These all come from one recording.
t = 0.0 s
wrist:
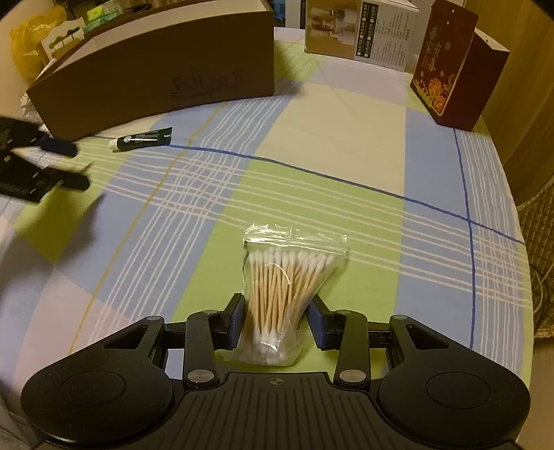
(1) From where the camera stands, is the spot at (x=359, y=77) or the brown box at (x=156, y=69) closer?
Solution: The brown box at (x=156, y=69).
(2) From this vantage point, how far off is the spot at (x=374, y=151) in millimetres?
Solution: 249 mm.
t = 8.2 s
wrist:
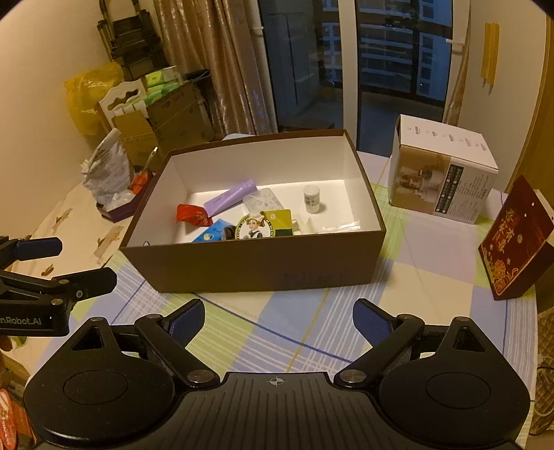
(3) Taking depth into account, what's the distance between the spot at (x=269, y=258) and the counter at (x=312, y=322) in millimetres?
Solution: 105 mm.
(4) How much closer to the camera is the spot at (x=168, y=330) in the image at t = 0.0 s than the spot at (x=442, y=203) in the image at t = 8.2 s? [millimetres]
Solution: 275 mm.
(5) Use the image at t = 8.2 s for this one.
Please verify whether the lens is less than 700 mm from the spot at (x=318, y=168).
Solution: Yes.
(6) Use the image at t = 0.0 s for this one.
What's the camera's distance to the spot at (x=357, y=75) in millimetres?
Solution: 324 mm.
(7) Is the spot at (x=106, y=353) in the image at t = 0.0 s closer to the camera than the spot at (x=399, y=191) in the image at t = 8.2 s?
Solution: Yes.
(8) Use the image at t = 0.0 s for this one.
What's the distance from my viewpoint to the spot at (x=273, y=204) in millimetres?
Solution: 218 mm.
